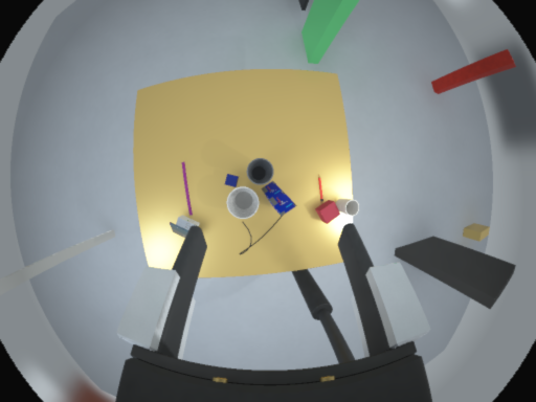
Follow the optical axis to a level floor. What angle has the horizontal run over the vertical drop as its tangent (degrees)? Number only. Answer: 8
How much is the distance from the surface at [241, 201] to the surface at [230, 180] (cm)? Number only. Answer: 8
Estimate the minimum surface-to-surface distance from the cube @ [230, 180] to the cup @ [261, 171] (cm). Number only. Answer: 3
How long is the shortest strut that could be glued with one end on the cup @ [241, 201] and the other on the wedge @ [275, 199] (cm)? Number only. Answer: 3
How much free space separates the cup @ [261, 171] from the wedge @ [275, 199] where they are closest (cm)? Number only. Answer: 2
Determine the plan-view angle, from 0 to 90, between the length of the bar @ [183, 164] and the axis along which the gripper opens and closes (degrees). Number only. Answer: 83
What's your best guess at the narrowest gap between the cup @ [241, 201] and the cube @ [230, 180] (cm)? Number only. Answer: 1
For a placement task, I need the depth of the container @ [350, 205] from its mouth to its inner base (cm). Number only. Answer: 7
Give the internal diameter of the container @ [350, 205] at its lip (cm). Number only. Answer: 5
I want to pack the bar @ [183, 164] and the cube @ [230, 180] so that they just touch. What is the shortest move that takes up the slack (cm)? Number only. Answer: 13
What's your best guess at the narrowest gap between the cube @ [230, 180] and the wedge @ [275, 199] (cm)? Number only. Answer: 8
